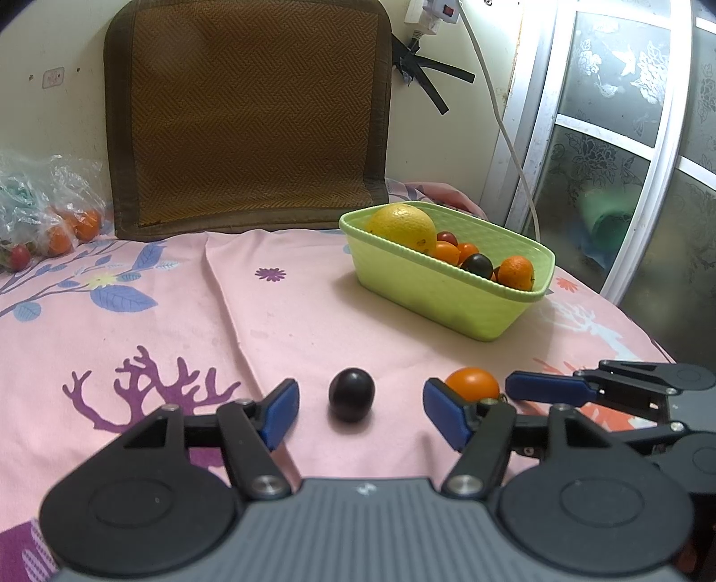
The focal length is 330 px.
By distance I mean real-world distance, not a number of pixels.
A straight line from the spot at 582,248 to the spot at 199,106 would be 642 mm long.
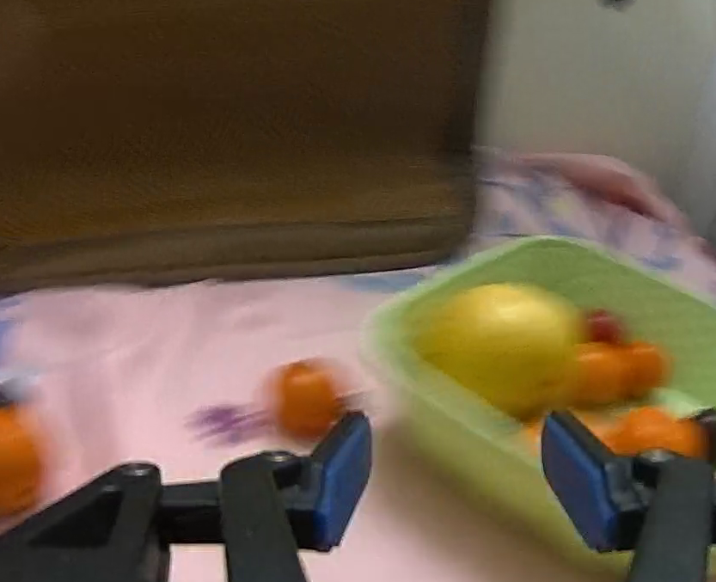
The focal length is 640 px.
A straight line from the spot at 705,137 to the spot at 261,574 would be 604 mm long.
